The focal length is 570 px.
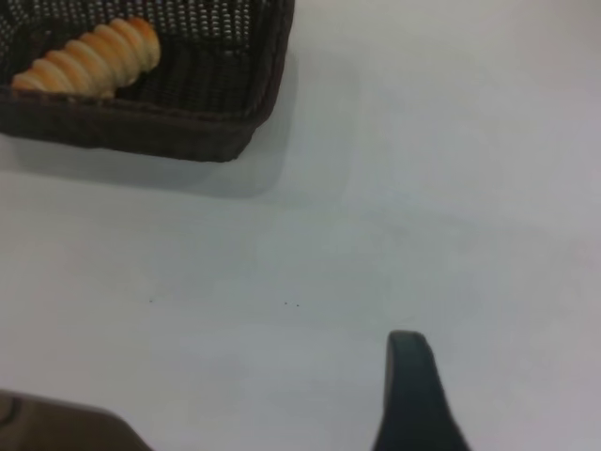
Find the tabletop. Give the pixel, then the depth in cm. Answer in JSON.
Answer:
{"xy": [291, 303], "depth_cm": 45.9}

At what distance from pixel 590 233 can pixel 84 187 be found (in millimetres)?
442

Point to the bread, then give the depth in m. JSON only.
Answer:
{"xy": [89, 58], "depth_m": 0.487}

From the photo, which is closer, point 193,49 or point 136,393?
point 136,393

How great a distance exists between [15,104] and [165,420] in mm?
261

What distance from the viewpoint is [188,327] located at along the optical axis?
44.7cm

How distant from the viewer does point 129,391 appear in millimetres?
422

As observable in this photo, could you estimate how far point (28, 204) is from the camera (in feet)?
1.630

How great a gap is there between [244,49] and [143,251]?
23.4 centimetres

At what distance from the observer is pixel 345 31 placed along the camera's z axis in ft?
2.007

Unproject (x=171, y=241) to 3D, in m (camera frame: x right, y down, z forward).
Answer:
(-0.105, 0.010, 0.483)

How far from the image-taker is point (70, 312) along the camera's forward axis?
0.450 m

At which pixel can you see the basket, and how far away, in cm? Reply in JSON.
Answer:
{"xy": [188, 132], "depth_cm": 44.6}

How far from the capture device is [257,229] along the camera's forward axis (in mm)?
491

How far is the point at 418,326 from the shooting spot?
1.482ft

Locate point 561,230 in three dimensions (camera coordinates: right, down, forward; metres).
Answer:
(0.230, 0.000, 0.498)

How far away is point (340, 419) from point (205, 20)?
388 millimetres

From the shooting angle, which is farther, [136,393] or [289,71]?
[289,71]

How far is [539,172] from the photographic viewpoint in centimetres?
52.8
